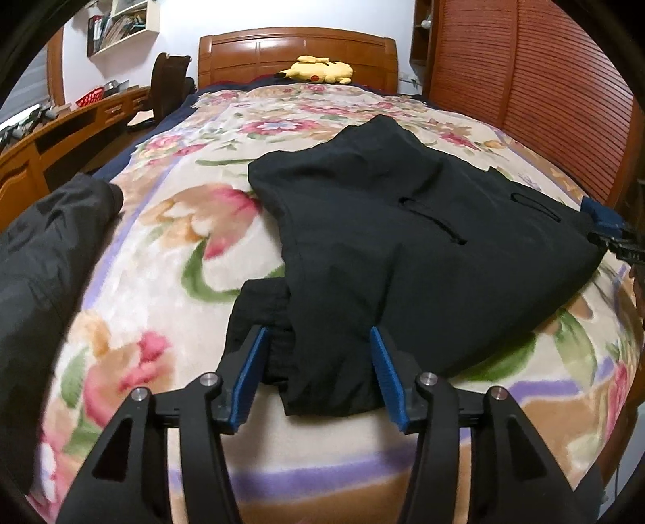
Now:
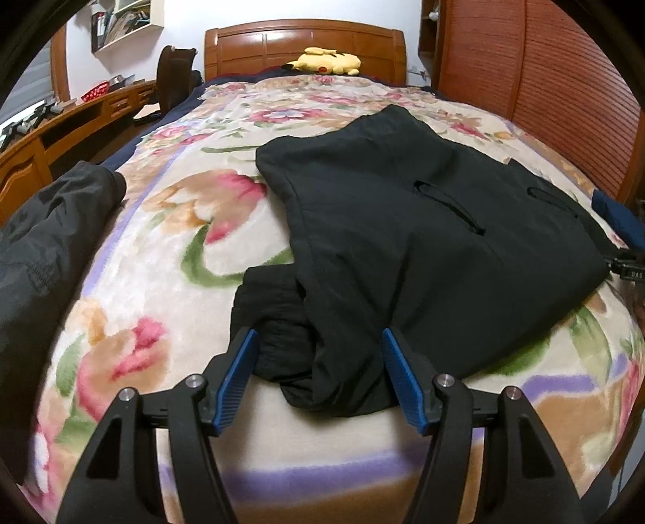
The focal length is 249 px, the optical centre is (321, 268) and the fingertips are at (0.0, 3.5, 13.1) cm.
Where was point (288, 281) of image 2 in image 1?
[281, 289]
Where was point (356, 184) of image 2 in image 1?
[345, 204]
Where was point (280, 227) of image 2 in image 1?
[274, 242]
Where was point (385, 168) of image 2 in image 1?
[372, 184]
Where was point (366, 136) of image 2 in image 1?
[354, 151]
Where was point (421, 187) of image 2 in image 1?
[406, 203]
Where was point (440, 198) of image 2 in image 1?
[424, 212]
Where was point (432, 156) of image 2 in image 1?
[417, 171]
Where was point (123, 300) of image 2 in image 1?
[126, 314]
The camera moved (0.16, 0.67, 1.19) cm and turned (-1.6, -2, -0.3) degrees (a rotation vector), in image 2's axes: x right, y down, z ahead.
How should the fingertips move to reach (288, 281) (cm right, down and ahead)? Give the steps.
Match in image 1: (281, 289)
Lens distortion: small
Corrected for the turn = (281, 289) rotated by (1.6, 2, 0.3) degrees = (290, 282)
Disparity in x = 290 - 288 = 2 px, too small to triangulate
Depth ≈ 13.8 cm
Right of the camera = (x - centre x) * depth / focal length = (288 - 321) * 13.8 / 249 = -1.8 cm
Down from the camera = (y - centre y) * depth / focal length = (281 - 268) * 13.8 / 249 = 0.7 cm
From the fingertips = (right, down, depth) - fingertips = (-1.8, 0.7, 13.8) - (0.0, 3.5, 13.1) = (-1.8, -2.8, 0.7) cm
Is that point where the fingertips would close? no
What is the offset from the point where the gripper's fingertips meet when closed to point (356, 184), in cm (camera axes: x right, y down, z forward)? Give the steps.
Match in image 1: (345, 204)
Lens distortion: too large to triangulate
Depth ≈ 19.0 cm
Right of the camera ≈ 2.8 cm
Down from the camera ≈ -6.7 cm
From the fingertips = (right, down, depth) - fingertips = (2.8, -6.7, 19.0) - (0.0, 3.5, 13.1) = (2.8, -10.2, 5.9) cm
Is that point where the fingertips would close? no
